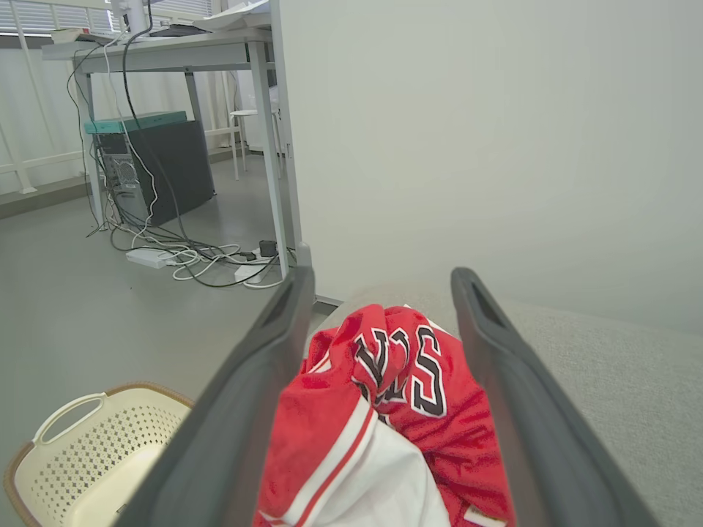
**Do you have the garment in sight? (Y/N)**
Y

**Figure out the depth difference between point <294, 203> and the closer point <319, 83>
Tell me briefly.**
0.197 meters more distance.

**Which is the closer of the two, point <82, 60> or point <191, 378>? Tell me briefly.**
Should be point <191, 378>.

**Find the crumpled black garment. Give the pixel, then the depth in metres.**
This image doesn't seem to have a crumpled black garment in it.

